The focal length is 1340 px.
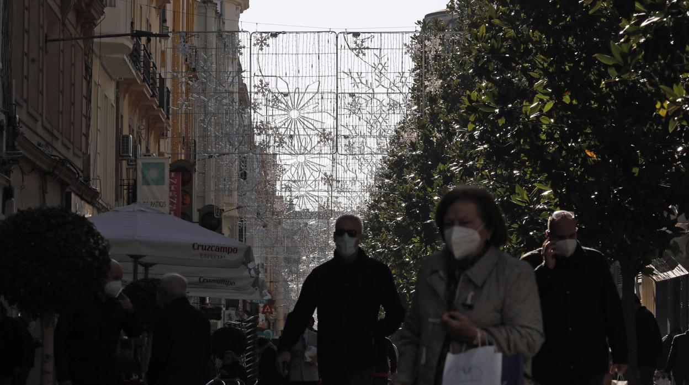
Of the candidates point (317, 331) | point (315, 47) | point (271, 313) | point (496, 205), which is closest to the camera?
point (496, 205)

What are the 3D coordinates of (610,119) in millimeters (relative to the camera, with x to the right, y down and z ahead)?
(3090, -842, 15539)

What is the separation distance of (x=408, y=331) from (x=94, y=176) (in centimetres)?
2595

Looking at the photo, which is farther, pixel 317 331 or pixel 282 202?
pixel 282 202

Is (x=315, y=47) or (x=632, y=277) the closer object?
(x=632, y=277)

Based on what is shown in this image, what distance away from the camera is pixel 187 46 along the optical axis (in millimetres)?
29453

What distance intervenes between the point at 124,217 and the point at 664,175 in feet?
20.1

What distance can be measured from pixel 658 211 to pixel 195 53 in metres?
16.5

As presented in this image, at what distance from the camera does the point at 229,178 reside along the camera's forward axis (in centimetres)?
3394

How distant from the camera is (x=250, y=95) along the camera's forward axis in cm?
2955

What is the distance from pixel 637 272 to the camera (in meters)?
16.1

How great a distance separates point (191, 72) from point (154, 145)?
14.1 metres

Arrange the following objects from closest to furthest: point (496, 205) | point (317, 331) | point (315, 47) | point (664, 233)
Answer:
point (496, 205) < point (317, 331) < point (664, 233) < point (315, 47)

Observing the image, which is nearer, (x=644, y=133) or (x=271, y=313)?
(x=644, y=133)

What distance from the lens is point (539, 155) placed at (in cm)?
1612

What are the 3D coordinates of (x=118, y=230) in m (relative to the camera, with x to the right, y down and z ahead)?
(-2.52, 0.43, 14.96)

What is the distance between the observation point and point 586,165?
51.2 ft

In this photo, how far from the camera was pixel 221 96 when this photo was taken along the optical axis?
30250 mm

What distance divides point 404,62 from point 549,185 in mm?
13569

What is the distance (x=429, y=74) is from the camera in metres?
30.4

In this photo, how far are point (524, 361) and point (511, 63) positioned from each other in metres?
12.1

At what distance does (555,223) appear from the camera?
26.2 ft

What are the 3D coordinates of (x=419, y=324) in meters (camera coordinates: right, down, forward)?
(0.33, 0.57, 5.81)
